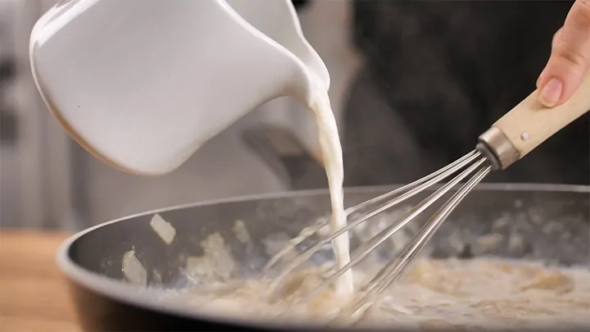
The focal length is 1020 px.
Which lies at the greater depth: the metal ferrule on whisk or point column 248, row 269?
Seen from the camera, of the metal ferrule on whisk and point column 248, row 269 the further one is point column 248, row 269.
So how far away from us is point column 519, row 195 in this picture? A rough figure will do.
Along the camera's viewing axis, point column 519, row 195 is 0.74 m out.
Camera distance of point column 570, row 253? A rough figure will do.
The estimated depth of point column 570, row 253 from the camera is 0.75 m.
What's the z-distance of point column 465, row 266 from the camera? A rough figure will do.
The distance between the lens and point column 465, row 266 is 0.75 m.
